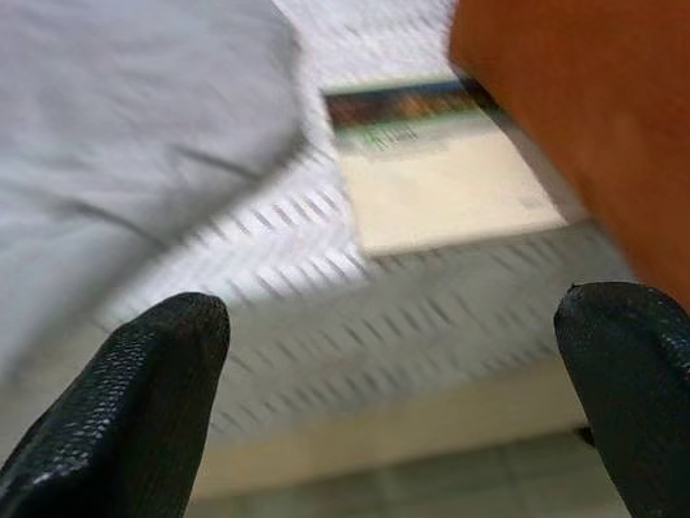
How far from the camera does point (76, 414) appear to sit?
0.06 m

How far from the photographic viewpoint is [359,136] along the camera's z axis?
0.54 metres

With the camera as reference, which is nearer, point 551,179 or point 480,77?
point 551,179

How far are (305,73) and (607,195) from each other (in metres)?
0.41

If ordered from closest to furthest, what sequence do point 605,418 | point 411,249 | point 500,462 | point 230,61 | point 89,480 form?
point 89,480
point 605,418
point 411,249
point 230,61
point 500,462

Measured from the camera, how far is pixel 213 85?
61.7 centimetres

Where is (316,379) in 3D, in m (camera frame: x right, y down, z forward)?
(-0.027, 0.112, 0.492)

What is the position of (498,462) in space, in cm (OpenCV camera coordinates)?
(23.2, 30.7, 78.5)

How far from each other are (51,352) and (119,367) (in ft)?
1.30

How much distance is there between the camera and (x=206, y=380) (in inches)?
3.63

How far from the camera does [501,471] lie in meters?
0.78

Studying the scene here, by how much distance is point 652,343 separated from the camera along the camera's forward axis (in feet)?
0.23

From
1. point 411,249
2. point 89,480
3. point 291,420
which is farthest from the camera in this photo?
point 291,420

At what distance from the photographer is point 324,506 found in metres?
0.77

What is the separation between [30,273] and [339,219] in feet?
0.80

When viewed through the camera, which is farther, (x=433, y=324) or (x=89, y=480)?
(x=433, y=324)

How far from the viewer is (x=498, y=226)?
0.43 meters

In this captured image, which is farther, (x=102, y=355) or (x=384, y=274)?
(x=384, y=274)

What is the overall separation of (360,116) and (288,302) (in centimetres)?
23.6

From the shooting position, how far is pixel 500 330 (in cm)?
49.6

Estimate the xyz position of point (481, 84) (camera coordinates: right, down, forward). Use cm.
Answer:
(15.2, -19.4, 58.5)

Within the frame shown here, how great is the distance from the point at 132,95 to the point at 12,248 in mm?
289

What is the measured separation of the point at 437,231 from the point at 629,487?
0.37 metres
